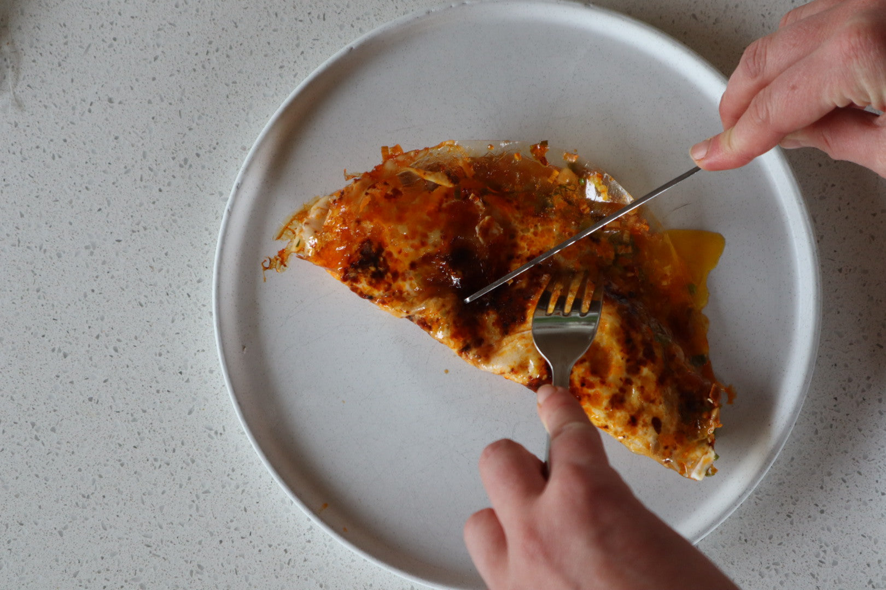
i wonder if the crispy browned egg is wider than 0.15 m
no
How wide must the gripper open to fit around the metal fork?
~0.026 m
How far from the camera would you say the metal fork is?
~0.288 m
